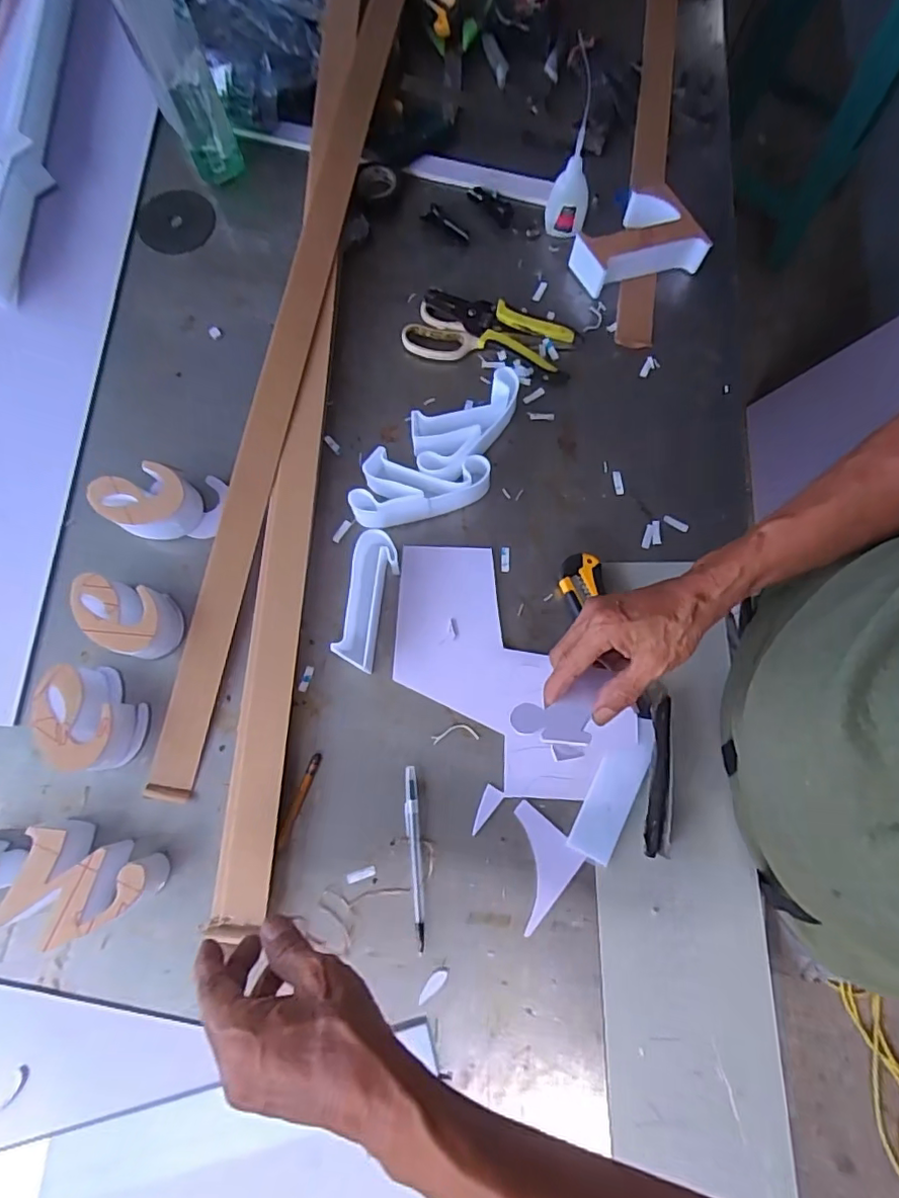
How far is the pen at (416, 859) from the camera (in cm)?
49.3
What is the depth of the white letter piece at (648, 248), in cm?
62.3
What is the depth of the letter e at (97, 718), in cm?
50.5
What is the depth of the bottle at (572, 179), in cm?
58.4
